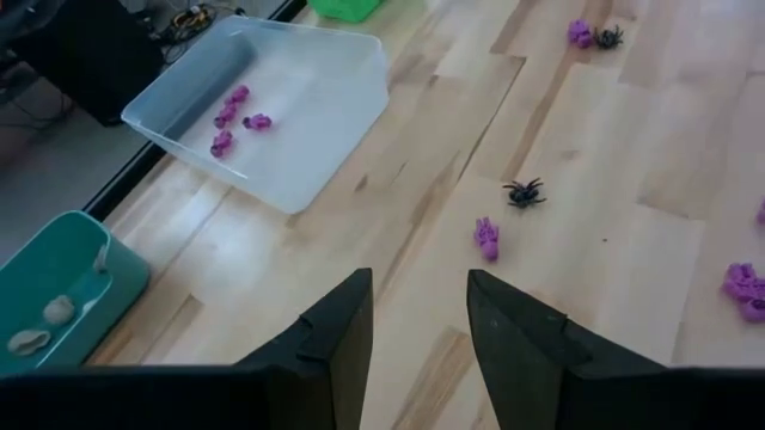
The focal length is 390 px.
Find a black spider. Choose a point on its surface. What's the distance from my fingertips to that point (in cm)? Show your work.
Where the fingertips would meet: at (421, 286), depth ≈ 11.0 cm
Black spider: at (524, 192), depth ≈ 30.8 cm
Ahead = object depth - fingertip depth = 30.8 - 11.0 = 19.8 cm
Right of the fingertips ≈ 10.0 cm
Down from the fingertips ≈ -3.9 cm
Total distance = sqrt(ahead^2 + right^2 + down^2) = sqrt(19.8^2 + 10.0^2 + (-3.9)^2) = 22.5 cm
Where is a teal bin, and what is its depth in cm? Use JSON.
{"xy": [73, 263], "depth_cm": 38.3}
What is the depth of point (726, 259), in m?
0.245
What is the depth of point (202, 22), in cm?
264.8
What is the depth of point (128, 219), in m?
0.429
